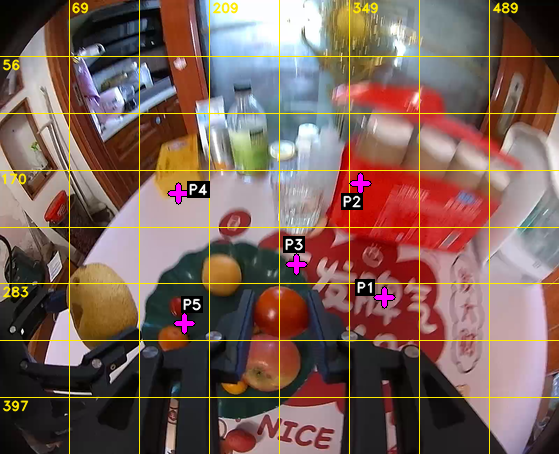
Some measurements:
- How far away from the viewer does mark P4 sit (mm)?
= 419
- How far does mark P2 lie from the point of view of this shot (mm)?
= 255
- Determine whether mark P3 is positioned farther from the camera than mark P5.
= yes
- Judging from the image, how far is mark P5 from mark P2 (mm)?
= 301
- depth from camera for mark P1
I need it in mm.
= 282
